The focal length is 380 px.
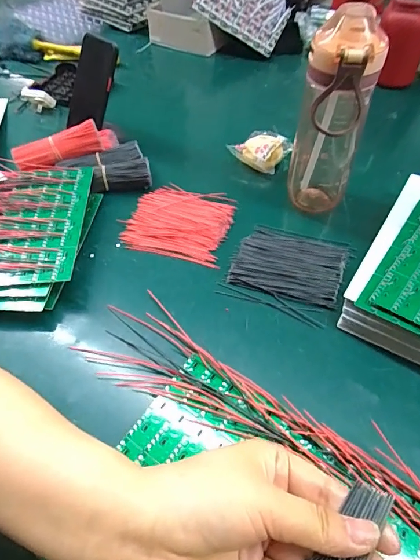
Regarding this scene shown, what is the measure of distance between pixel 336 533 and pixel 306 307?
0.248m

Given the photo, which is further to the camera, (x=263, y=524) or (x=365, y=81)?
(x=365, y=81)

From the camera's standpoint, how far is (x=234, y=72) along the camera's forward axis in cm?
81.2

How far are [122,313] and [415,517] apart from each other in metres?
0.307

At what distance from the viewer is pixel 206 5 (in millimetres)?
765

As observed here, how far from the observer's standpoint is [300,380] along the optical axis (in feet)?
1.185

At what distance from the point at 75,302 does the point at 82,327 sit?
0.119ft

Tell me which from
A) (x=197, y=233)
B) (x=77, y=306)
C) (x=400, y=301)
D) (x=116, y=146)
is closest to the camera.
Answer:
(x=400, y=301)

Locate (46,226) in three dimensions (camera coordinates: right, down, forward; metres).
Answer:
(-0.192, -0.063, 0.445)

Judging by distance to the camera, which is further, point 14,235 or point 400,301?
point 14,235

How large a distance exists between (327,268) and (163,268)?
187mm

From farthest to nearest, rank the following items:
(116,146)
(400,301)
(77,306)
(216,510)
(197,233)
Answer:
(116,146) → (197,233) → (77,306) → (400,301) → (216,510)

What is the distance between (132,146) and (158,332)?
1.004 ft

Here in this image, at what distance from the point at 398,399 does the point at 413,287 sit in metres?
0.105

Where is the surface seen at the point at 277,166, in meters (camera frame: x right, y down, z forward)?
(0.101, -0.170, 0.573)

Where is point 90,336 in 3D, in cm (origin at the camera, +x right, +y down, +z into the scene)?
(-12.2, 5.8, 39.1)

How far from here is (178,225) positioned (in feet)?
1.575

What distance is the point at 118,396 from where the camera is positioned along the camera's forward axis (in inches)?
13.81

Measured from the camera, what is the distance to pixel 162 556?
0.531 feet

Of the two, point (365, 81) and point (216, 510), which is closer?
point (216, 510)

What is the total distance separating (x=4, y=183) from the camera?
493 millimetres

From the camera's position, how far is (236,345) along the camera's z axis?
15.22 inches

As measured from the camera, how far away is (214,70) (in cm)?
80.7
